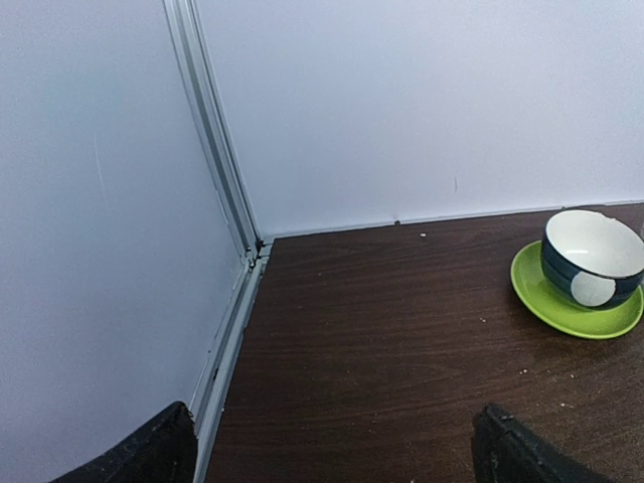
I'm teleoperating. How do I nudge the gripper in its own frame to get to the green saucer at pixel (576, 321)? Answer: 22.4 centimeters to the right / 7.5 centimeters down / 14.2 centimeters forward.
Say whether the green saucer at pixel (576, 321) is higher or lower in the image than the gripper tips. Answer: Higher.
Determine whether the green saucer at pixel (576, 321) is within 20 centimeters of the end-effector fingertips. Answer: Nope.
